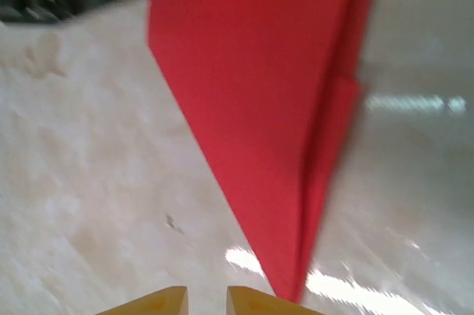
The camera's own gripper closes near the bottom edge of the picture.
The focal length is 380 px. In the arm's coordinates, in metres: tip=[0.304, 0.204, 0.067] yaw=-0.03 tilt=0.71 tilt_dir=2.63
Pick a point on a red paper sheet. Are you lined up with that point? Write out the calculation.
Red paper sheet: pixel (255, 42)
Spot straight below the gripper: (299, 240)
Gap right in the image ≈ -0.018 m
Gap up in the image ≈ 0.071 m
Image right, in the arm's axes = (cos(yaw), sin(yaw)) = (cos(-0.03), sin(-0.03)) = (1.000, -0.030)
Image up, in the arm's axes = (-sin(yaw), cos(yaw)) = (0.030, 1.000)
Move = gap right * image right + gap up * image up = -0.018 * (1.000, -0.030) + 0.071 * (0.030, 1.000) = (-0.016, 0.072) m
Goal = tip + move = (0.304, 0.204) + (-0.016, 0.072) = (0.288, 0.276) m
Length of the move = sqrt((-0.016)^2 + 0.072^2) = 0.074 m
Lined up (within 0.02 m)? 0.074 >= 0.02, so no
